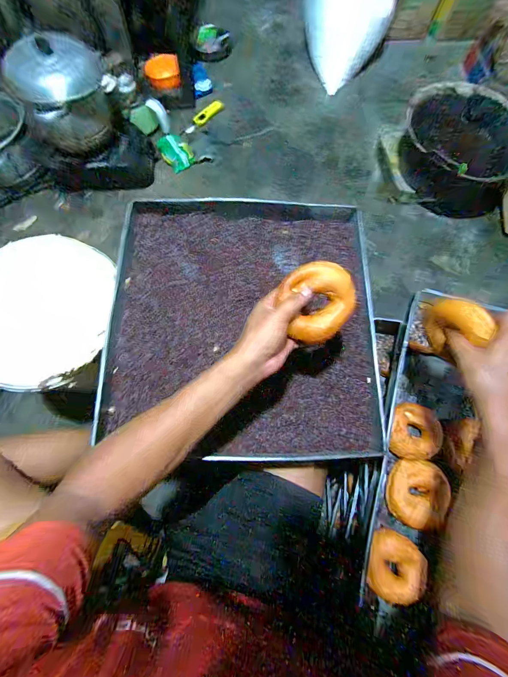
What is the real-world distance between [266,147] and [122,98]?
580mm

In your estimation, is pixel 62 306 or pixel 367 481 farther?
pixel 62 306

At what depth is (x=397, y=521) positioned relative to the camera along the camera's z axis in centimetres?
48.3

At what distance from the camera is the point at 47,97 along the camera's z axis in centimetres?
79.3

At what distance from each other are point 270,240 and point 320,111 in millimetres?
1155

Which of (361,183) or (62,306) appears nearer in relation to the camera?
(62,306)

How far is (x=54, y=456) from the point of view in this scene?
0.62 meters

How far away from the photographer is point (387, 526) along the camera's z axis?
48.8cm

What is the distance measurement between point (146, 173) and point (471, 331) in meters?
1.23

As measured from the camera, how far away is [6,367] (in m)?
0.60

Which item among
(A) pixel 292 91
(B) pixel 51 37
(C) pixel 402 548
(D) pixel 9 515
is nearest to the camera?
(C) pixel 402 548

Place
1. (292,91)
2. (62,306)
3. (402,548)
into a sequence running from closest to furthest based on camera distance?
1. (402,548)
2. (62,306)
3. (292,91)

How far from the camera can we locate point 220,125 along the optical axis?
1.30m

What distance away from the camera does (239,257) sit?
0.59 meters

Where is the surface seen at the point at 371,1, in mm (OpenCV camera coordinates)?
(549, -1574, 1370)

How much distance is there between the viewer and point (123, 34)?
1086mm

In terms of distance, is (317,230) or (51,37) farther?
(51,37)

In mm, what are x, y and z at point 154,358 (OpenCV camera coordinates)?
(-176, 34, 518)

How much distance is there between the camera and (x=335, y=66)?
5.068 ft

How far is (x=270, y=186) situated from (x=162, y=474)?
1297 mm

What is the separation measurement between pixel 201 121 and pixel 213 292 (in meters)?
1.12

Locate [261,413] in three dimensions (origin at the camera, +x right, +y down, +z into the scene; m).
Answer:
(0.014, 0.128, 0.501)

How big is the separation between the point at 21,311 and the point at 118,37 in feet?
3.73
